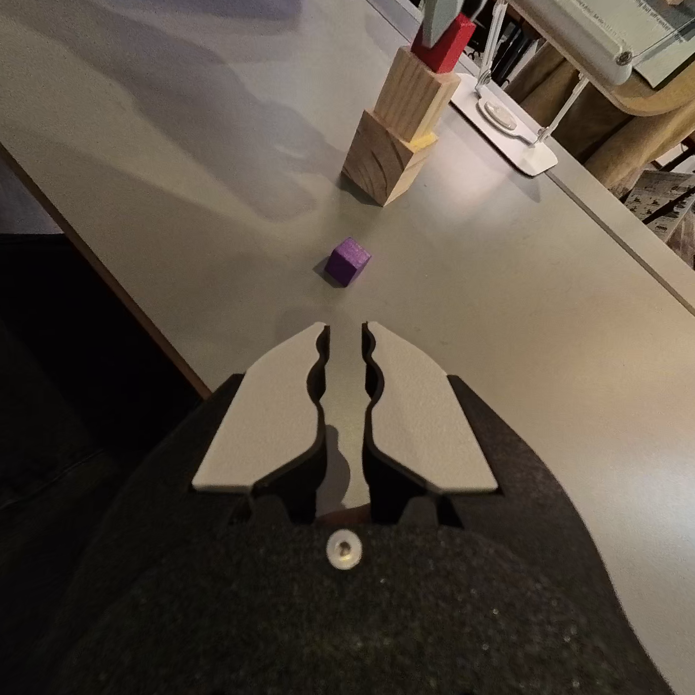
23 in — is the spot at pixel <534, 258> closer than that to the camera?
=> yep
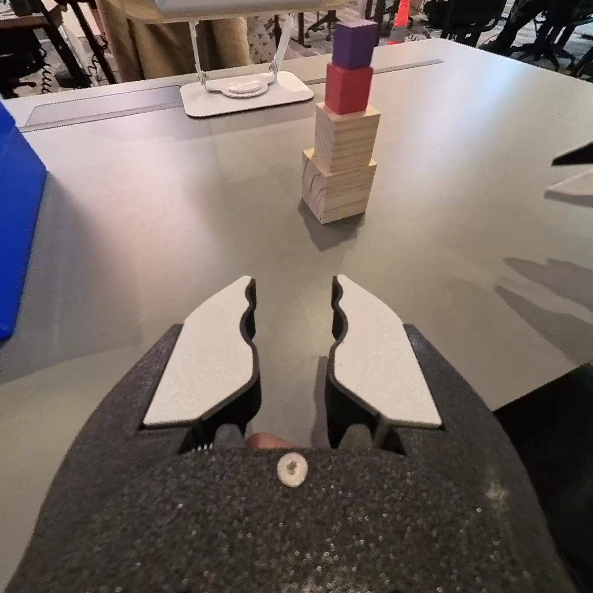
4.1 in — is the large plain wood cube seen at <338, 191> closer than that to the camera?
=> nope
